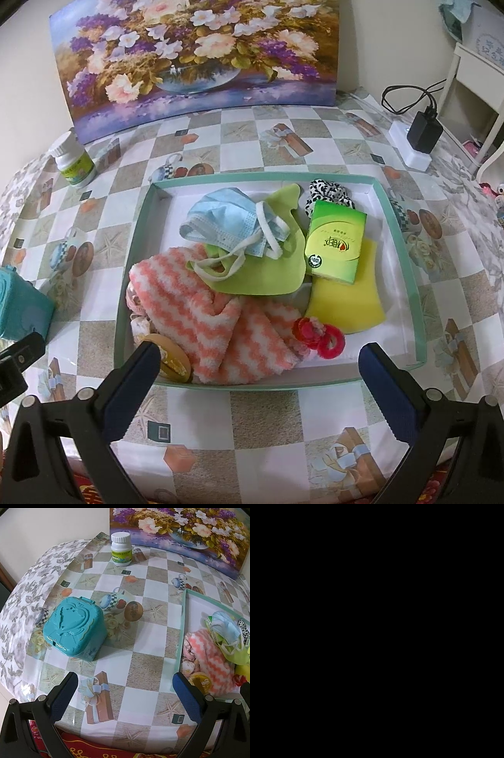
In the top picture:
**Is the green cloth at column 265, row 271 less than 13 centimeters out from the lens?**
No

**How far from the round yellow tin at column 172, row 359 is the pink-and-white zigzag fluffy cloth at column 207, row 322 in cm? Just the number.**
4.4

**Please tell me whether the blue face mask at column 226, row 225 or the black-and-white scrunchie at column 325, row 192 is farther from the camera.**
black-and-white scrunchie

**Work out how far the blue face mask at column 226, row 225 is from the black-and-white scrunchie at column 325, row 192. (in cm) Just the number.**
12.7

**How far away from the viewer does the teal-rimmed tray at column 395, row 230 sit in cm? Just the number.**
23.8

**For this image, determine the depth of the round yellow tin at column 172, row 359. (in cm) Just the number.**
17.2

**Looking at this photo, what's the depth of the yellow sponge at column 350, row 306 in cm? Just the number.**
19.3

